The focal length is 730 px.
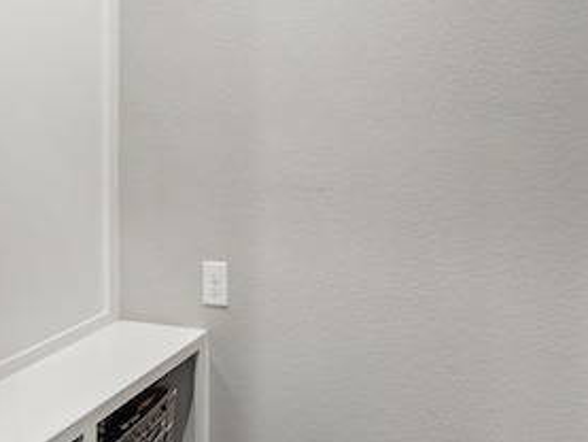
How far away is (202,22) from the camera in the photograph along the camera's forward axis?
1.96 m

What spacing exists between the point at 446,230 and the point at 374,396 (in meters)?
0.47

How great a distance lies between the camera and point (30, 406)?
1559 millimetres

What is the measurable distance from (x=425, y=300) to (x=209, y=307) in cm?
60

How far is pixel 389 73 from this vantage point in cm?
183

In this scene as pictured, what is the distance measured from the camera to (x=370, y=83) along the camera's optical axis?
1.85 meters

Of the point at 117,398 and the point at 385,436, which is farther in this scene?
the point at 385,436

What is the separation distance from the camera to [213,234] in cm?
204

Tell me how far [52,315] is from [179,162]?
53 cm

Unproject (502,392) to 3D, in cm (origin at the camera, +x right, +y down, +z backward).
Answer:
(50, 41, -186)

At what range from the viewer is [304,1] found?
187 centimetres

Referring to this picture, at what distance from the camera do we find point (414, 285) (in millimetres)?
1887

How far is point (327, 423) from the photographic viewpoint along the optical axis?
2004 millimetres

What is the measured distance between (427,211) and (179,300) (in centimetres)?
75

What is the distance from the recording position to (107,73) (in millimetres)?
2012

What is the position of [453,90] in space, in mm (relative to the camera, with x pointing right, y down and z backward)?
(390, -325, -1794)

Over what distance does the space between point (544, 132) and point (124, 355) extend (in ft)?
3.84

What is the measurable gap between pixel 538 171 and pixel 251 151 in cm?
73

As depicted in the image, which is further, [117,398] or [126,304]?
[126,304]

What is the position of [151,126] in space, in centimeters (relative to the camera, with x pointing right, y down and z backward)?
(-41, -27, -205)
